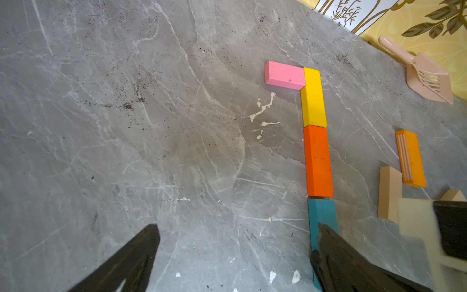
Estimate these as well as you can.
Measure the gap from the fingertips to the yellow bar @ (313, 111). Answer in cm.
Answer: 20.5
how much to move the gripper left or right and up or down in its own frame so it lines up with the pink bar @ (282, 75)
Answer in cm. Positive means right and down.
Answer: (7.0, -6.1)
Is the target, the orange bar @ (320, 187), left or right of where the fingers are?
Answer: right
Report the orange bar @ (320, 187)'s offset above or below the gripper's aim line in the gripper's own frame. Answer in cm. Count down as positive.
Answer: 5.5
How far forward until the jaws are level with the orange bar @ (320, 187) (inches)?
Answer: 3.9
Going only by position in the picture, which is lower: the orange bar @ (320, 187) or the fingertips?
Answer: the fingertips
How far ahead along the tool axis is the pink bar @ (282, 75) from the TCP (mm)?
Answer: 191
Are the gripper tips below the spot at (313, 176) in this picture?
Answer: yes
